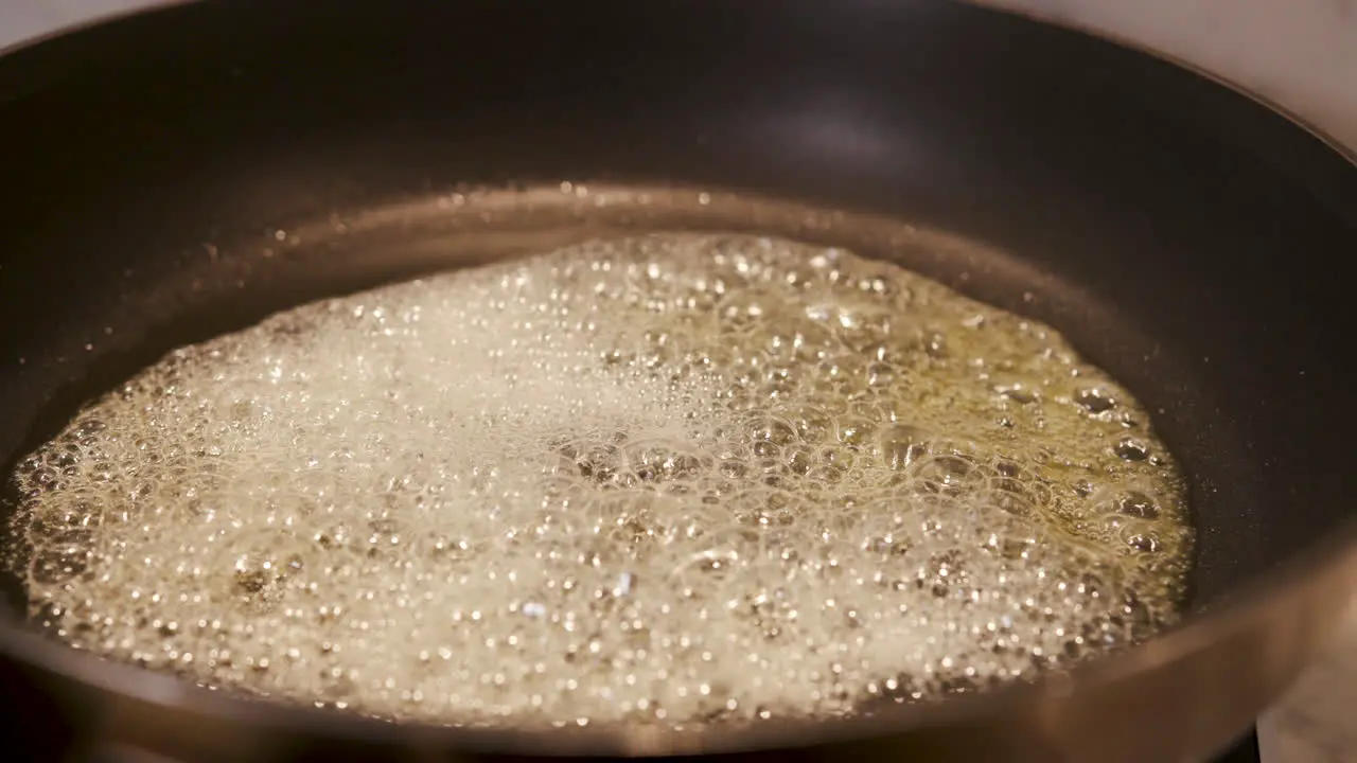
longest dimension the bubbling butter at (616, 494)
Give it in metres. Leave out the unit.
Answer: 0.185
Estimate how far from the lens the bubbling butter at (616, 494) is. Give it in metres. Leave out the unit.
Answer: 0.273
